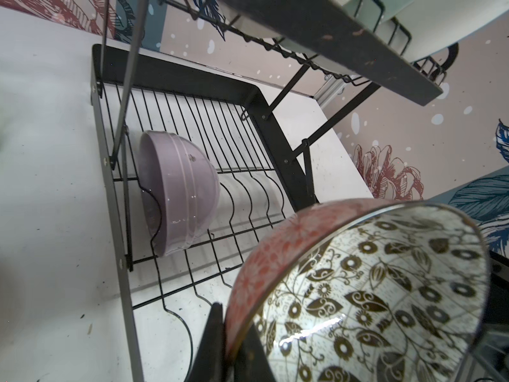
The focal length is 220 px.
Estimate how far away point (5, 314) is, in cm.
17.4
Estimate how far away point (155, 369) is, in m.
0.202
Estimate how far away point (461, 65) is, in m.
0.491
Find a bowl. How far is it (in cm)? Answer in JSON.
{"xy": [176, 173], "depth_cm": 16.8}
